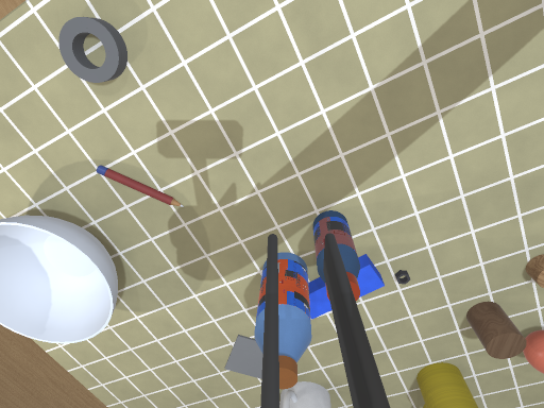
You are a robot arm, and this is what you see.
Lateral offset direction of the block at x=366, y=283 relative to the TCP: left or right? Right
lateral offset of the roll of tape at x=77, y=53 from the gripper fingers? 20.6 centimeters to the left
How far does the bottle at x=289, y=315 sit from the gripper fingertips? Around 20.3 centimeters
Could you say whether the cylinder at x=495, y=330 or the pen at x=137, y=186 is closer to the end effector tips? The pen
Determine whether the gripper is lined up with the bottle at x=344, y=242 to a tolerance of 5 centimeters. No
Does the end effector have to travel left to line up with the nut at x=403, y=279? No
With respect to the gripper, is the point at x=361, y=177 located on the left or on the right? Right
